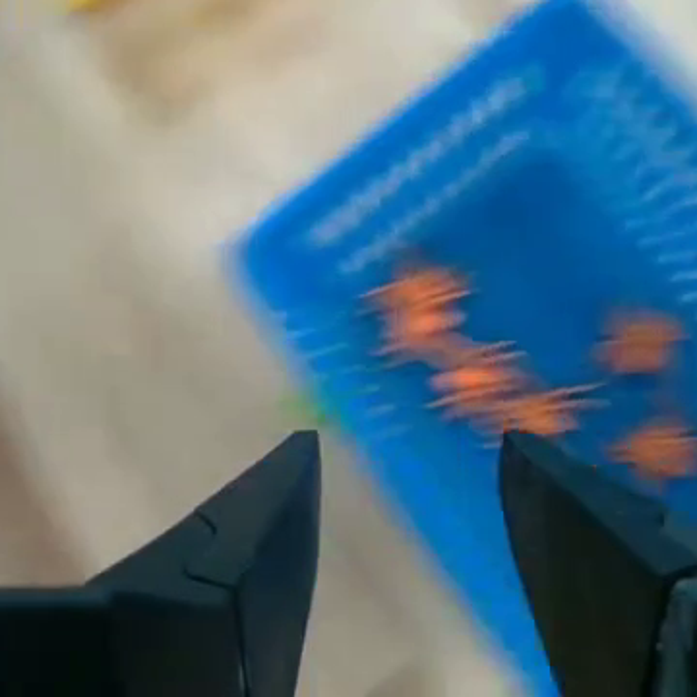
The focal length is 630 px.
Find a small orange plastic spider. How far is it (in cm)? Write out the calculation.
Pixel: (475, 384)
Endpoints: (445, 405), (516, 352)
Apparent size = sqrt((516 - 445)**2 + (405 - 352)**2) = 89 px
True size ~ 2.8 cm
Distance from the camera = focal length * true size / apparent size = 630 * 2.8 / 89 = 19.8 cm
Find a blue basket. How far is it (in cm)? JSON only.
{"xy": [548, 175], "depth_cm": 20.3}
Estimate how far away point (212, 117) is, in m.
0.233
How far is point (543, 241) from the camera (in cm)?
20.3
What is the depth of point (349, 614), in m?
0.205
